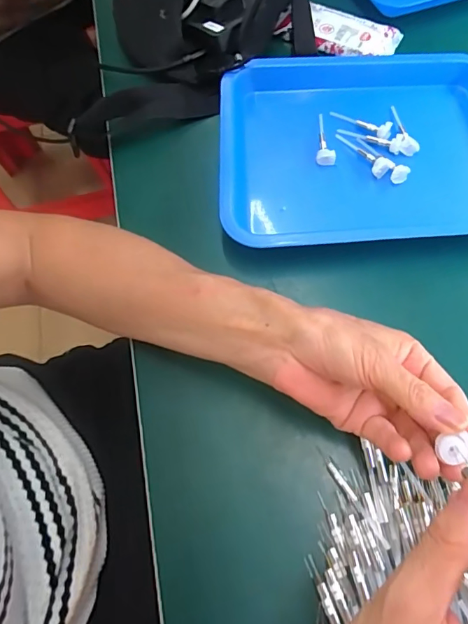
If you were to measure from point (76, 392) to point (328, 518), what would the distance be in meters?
0.33

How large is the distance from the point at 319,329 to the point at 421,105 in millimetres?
337

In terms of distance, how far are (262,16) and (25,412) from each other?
0.45 m

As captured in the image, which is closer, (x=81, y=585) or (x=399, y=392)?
(x=399, y=392)

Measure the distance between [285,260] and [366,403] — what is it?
141 mm

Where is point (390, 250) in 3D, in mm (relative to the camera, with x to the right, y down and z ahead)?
(134, -54, 367)

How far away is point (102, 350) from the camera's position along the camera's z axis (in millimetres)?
592

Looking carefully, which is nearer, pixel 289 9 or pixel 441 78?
pixel 441 78

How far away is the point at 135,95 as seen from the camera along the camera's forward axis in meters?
0.45

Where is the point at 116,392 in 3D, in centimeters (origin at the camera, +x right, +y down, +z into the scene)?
(-12.0, 7.9, 55.8)

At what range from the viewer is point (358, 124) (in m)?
0.43

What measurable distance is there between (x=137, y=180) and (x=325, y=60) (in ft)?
0.75

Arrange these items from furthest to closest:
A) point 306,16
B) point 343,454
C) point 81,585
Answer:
point 306,16
point 81,585
point 343,454

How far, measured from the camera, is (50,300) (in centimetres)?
36.9

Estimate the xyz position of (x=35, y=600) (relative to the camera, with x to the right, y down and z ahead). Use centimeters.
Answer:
(-13.1, 19.5, 39.4)

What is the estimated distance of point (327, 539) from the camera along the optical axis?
12.24 inches

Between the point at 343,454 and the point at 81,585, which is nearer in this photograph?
the point at 343,454

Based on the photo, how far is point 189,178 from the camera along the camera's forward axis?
0.46 metres

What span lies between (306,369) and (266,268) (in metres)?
0.13

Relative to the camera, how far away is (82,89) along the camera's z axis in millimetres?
743

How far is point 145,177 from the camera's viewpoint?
0.46 m

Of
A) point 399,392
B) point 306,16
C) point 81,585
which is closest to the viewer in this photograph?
point 399,392

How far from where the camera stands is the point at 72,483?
1.456 ft
